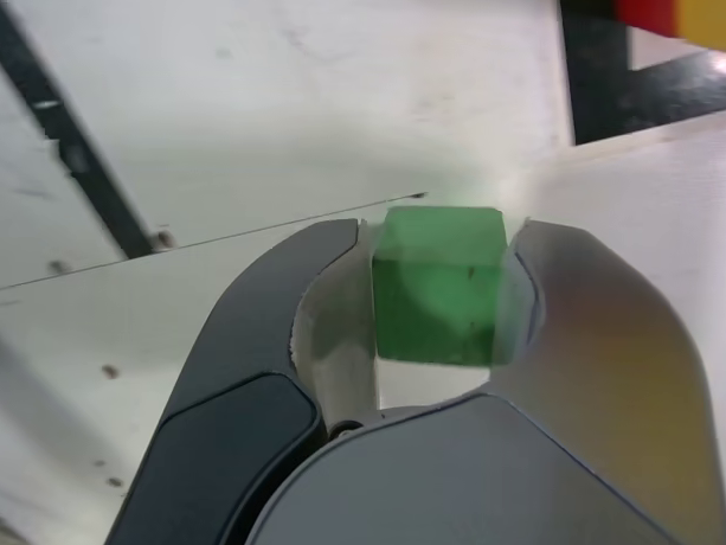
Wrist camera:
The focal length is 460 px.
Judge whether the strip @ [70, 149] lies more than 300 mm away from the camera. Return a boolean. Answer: false
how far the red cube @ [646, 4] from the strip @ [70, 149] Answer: The 3D distance between the red cube @ [646, 4] and the strip @ [70, 149] comes to 200 mm.
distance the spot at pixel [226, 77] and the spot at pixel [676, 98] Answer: The straight-line distance between the spot at pixel [226, 77] and the spot at pixel [676, 98] is 141 mm.
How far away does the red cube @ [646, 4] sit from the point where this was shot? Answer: From the lens, the red cube @ [646, 4] is about 109 mm away.
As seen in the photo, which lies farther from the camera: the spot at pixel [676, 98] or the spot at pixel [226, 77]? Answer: Of the pair the spot at pixel [676, 98] and the spot at pixel [226, 77], the one farther out is the spot at pixel [226, 77].
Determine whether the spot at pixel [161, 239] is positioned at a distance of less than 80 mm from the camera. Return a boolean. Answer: false
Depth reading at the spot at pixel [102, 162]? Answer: The spot at pixel [102, 162] sits 184 mm from the camera.
